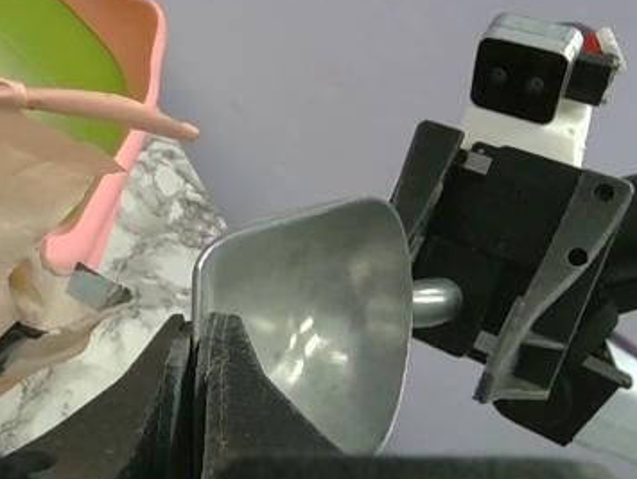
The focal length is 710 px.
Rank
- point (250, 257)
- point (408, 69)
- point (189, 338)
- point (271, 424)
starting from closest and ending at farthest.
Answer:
point (271, 424)
point (189, 338)
point (250, 257)
point (408, 69)

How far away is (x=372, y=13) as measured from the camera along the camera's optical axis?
81.3 centimetres

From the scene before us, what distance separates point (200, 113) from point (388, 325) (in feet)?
2.335

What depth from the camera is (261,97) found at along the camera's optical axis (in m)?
0.874

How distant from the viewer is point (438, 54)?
0.796 m

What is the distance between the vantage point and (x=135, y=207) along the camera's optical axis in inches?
28.43

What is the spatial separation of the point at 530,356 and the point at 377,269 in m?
0.103

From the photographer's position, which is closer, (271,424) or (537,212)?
(271,424)

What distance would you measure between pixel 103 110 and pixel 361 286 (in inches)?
4.03

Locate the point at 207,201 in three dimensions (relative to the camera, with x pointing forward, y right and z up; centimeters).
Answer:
(86.3, -13.9, 4.7)

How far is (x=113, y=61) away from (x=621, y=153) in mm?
518

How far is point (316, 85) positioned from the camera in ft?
2.781

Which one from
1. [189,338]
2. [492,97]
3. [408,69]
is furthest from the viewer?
[408,69]

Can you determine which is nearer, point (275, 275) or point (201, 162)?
point (275, 275)

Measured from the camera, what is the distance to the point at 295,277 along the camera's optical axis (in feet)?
0.724

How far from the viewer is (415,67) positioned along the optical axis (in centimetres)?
80.7

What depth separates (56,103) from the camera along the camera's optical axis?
8.08 inches

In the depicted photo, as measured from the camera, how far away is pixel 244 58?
2.867 ft

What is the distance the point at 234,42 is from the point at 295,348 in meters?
0.714

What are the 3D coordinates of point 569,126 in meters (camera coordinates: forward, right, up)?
(0.343, 0.116, 0.053)

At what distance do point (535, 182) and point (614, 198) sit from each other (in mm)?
33

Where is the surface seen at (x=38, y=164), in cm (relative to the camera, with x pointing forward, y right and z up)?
(23.5, -9.7, 2.6)

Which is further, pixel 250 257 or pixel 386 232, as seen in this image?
pixel 386 232
